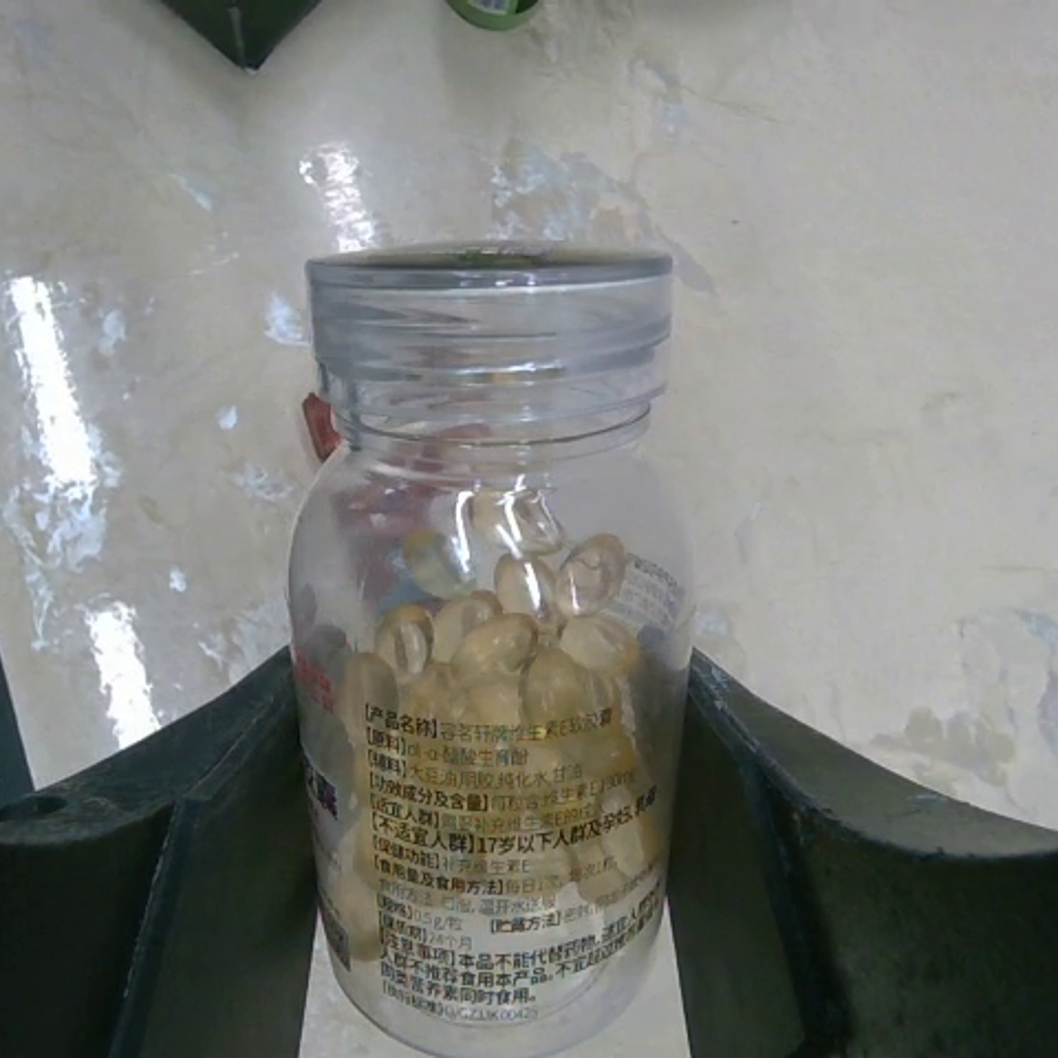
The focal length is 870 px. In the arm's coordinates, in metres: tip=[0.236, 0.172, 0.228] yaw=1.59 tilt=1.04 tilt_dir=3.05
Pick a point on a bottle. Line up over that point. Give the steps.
Bottle: pixel (492, 594)
Where the gripper would land: (494, 646)
Gap right in the picture ~ -0.010 m
Gap up in the picture ~ 0.004 m
Picture right, in the arm's axes = (cos(yaw), sin(yaw)) = (cos(1.59), sin(1.59)) = (-0.019, 1.000)
Picture up, in the arm's axes = (-sin(yaw), cos(yaw)) = (-1.000, -0.019)
Move = gap right * picture right + gap up * picture up = -0.010 * (-0.019, 1.000) + 0.004 * (-1.000, -0.019) = (-0.004, -0.010) m
New position = tip + move = (0.236, 0.172) + (-0.004, -0.010) = (0.232, 0.162) m
Distance to move = sqrt((-0.004)**2 + (-0.010)**2) = 0.011 m
Lined up to begin with (within 0.02 m)? 0.011 < 0.02, so yes
